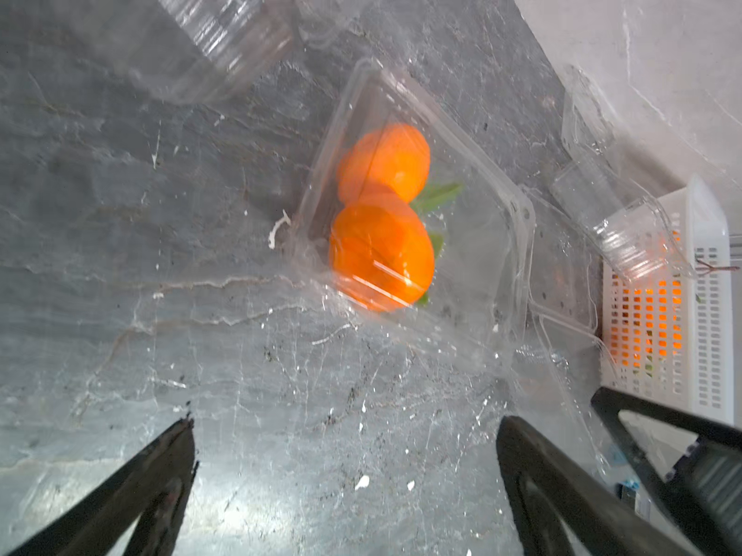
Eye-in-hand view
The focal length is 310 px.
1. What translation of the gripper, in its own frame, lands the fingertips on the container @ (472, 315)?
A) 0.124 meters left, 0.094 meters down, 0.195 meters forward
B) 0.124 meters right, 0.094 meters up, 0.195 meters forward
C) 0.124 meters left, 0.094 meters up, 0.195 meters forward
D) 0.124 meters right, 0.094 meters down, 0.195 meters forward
D)
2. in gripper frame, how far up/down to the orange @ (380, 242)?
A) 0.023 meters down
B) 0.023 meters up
B)
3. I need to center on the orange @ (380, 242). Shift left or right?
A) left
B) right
B)
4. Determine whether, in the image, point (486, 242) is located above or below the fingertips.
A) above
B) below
A)
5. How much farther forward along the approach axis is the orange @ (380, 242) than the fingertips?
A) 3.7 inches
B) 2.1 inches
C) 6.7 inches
A)
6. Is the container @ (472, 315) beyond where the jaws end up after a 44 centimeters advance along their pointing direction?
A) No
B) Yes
A)
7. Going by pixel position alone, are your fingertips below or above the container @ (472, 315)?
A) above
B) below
B)
